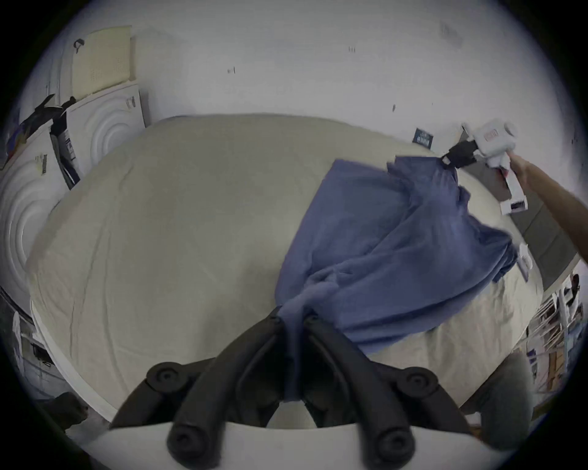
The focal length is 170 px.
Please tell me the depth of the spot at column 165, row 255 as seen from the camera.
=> 183 mm.
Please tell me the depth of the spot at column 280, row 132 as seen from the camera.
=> 524 mm.
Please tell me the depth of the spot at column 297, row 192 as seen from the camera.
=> 284 mm.
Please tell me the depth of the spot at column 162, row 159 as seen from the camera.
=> 336 mm.
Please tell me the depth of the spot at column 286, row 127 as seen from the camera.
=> 579 mm.
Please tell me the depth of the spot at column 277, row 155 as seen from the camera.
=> 376 mm.
